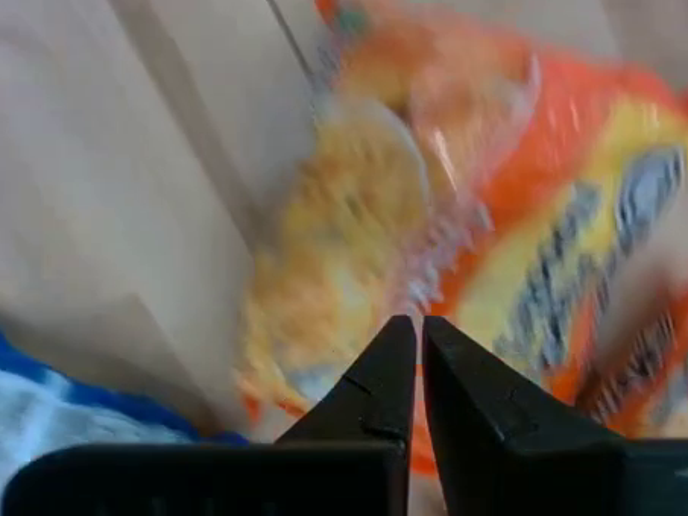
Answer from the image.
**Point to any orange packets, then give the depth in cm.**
(535, 185), 11.7 cm

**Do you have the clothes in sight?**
no

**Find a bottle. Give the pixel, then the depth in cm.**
The camera can't see the bottle from here.

